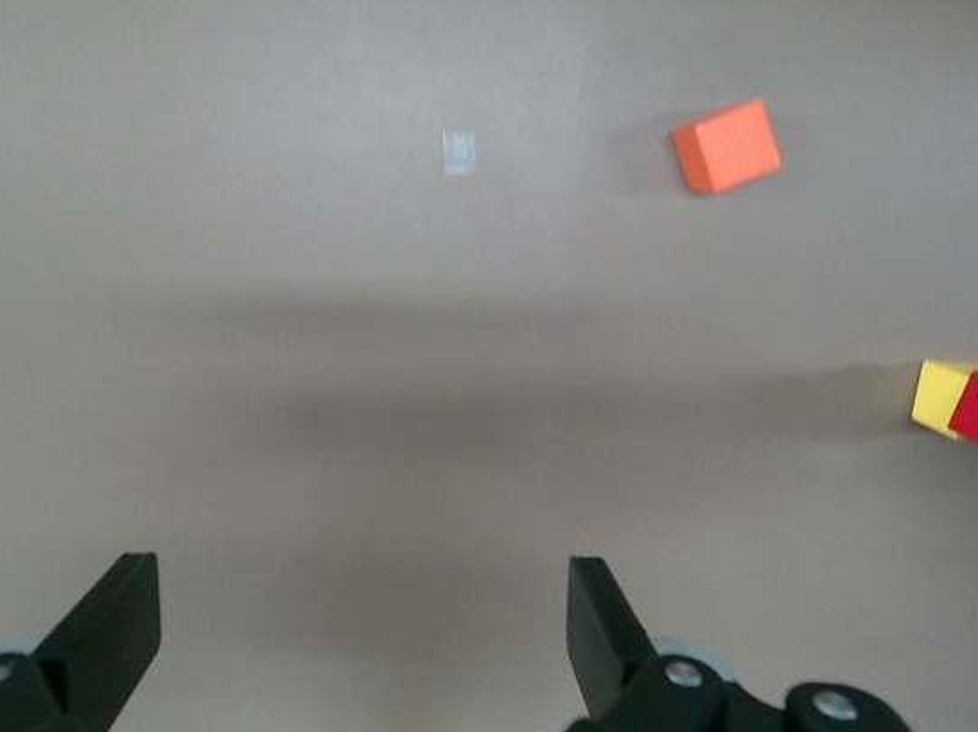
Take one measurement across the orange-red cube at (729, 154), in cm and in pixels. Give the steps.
Actual span ≈ 5.3 cm
Edge pixels: (714, 113), (740, 184)
Apparent span = sqrt((740 - 714)^2 + (184 - 113)^2) = 76 px
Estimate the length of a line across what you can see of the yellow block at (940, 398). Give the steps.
Actual span ≈ 5.2 cm
Edge pixels: (933, 428), (950, 364)
Apparent span = sqrt((950 - 933)^2 + (428 - 364)^2) = 66 px
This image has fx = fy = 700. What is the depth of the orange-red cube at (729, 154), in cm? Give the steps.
Depth = focal length * actual span / apparent span = 700 * 5.3 / 76 = 48.8 cm
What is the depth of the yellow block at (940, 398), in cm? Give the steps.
Depth = focal length * actual span / apparent span = 700 * 5.2 / 66 = 55.2 cm
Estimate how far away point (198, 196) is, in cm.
53.9
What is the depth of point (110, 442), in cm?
57.8
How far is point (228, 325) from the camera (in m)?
0.558
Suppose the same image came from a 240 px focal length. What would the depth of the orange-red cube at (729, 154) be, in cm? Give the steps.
Depth = focal length * actual span / apparent span = 240 * 5.3 / 76 = 16.7 cm
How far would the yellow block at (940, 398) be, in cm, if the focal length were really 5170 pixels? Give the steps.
Depth = focal length * actual span / apparent span = 5170 * 5.2 / 66 = 407.3 cm
